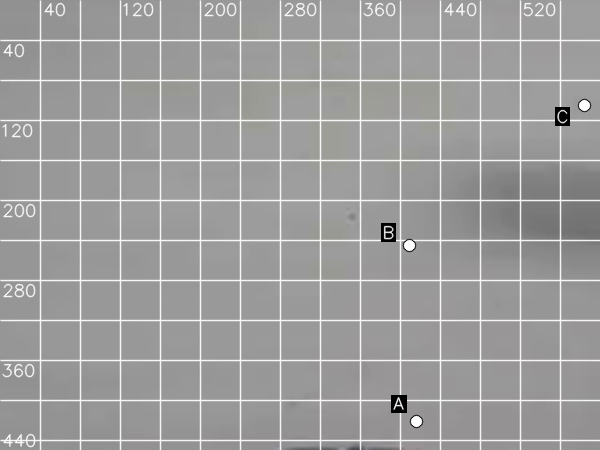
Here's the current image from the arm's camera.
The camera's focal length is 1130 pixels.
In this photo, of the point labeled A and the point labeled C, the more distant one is the point labeled C.
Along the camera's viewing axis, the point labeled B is eighteen inches out.
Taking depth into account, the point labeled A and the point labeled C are nine inches apart.
